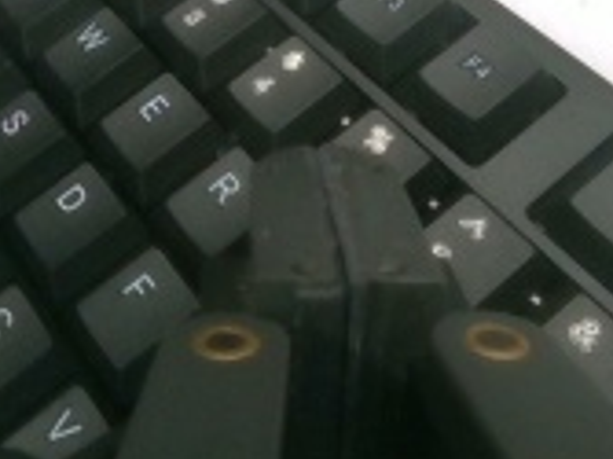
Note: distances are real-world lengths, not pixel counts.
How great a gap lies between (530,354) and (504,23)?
0.071 m

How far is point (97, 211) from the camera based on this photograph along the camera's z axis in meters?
0.118

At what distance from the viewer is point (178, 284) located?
111mm

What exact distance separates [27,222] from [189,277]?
27mm

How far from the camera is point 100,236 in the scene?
116 mm

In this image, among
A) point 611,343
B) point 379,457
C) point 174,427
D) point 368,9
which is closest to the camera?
point 174,427

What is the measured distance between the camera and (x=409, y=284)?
7.5 cm

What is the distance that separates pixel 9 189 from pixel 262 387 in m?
0.076

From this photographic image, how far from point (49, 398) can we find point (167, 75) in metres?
0.052

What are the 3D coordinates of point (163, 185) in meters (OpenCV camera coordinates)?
(-0.022, -0.007, 0.119)

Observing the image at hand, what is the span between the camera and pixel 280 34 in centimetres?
12.7

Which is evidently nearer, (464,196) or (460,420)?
(460,420)

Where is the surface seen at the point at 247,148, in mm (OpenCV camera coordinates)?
(-9, -13, 123)

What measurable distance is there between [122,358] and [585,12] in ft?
0.342

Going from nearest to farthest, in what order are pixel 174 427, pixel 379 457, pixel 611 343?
1. pixel 174 427
2. pixel 379 457
3. pixel 611 343

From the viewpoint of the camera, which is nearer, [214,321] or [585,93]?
[214,321]

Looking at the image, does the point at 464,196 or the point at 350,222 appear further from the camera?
the point at 464,196

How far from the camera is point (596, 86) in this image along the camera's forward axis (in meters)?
0.120

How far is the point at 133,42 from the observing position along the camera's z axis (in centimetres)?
13.0

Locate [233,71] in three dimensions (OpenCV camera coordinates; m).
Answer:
(-0.012, -0.026, 0.127)

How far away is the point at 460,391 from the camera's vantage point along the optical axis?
0.064 meters

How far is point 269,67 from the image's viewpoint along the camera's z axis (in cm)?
12.3
